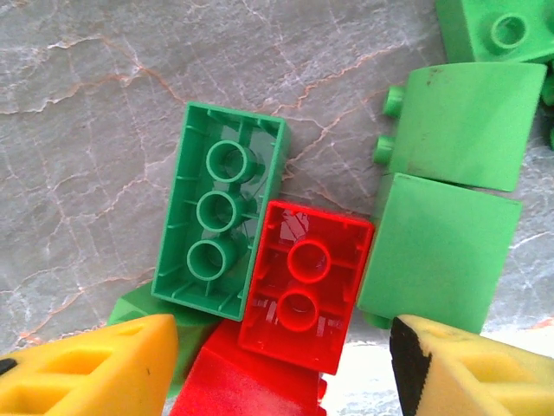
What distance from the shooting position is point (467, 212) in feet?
0.290

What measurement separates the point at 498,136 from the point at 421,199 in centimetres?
2.4

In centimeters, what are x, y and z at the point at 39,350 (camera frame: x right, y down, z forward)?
(-5.1, 3.1, 7.4)

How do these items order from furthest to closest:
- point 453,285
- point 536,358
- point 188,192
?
point 188,192
point 453,285
point 536,358

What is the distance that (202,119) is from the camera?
0.366 feet

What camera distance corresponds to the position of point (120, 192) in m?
0.137

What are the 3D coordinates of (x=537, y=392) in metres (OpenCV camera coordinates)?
(0.045, 0.031, 0.057)

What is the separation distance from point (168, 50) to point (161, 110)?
23 mm

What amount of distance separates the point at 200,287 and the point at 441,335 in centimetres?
7.6

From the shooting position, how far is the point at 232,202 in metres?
0.104

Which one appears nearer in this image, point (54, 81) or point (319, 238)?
point (319, 238)

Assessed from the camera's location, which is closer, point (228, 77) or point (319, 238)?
point (319, 238)

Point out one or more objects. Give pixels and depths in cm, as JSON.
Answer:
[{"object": "green brick", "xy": [221, 221], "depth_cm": 11.7}, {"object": "red brick", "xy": [305, 281], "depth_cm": 10.1}]

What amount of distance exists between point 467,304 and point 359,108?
0.232ft

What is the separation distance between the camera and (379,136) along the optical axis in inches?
4.68

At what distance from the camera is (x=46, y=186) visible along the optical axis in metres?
0.142

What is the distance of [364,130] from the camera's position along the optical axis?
119mm

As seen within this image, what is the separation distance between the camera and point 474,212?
88 mm
